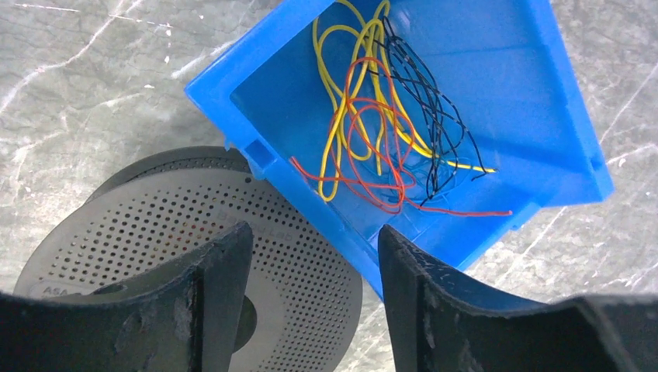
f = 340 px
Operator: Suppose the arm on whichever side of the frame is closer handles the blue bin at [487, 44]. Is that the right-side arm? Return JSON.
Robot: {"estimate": "yes"}
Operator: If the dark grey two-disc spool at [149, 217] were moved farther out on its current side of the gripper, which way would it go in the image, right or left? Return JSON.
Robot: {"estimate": "left"}
